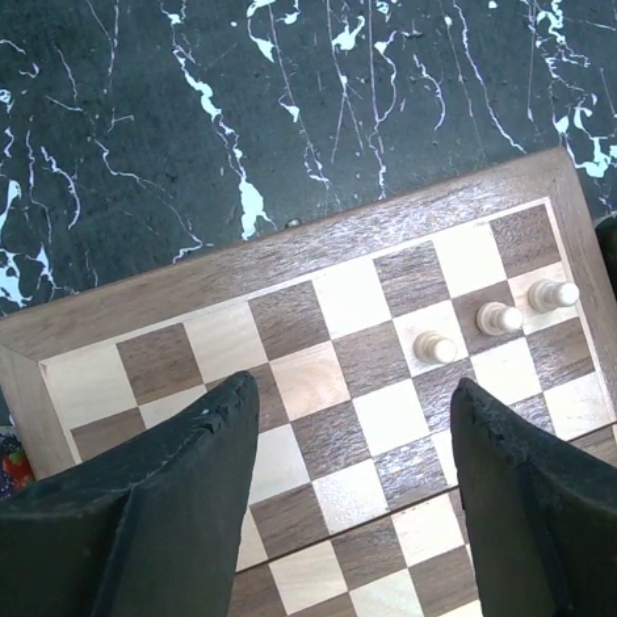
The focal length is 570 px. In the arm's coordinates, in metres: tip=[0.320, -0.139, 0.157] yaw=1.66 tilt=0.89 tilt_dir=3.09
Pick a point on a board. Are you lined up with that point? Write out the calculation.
Board: at (303, 307)
Going straight down, the gripper lands at: (312, 357)
Gap right in the image ≈ -0.004 m
Gap up in the image ≈ 0.023 m
Image right, in the arm's axes = (cos(yaw), sin(yaw)) = (cos(1.66), sin(1.66)) = (-0.089, 0.996)
Image up, in the arm's axes = (-sin(yaw), cos(yaw)) = (-0.996, -0.089)
Move = gap right * image right + gap up * image up = -0.004 * (-0.089, 0.996) + 0.023 * (-0.996, -0.089) = (-0.023, -0.006) m
New position = tip + move = (0.320, -0.139) + (-0.023, -0.006) = (0.297, -0.145) m
Distance to move = sqrt((-0.023)^2 + (-0.006)^2) = 0.024 m
Lined up (within 0.02 m)? 0.024 >= 0.02, so no
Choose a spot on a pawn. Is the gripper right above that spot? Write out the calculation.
Pawn: at (496, 318)
Going straight down, the gripper lands at: (312, 357)
Gap right in the image ≈ 0.083 m
Gap up in the image ≈ 0.019 m
Image right, in the arm's axes = (cos(yaw), sin(yaw)) = (cos(1.66), sin(1.66)) = (-0.089, 0.996)
Image up, in the arm's axes = (-sin(yaw), cos(yaw)) = (-0.996, -0.089)
Move = gap right * image right + gap up * image up = 0.083 * (-0.089, 0.996) + 0.019 * (-0.996, -0.089) = (-0.026, 0.081) m
New position = tip + move = (0.320, -0.139) + (-0.026, 0.081) = (0.294, -0.058) m
Distance to move = sqrt((-0.026)^2 + 0.081^2) = 0.085 m
Lined up (within 0.02 m)? 0.085 >= 0.02, so no
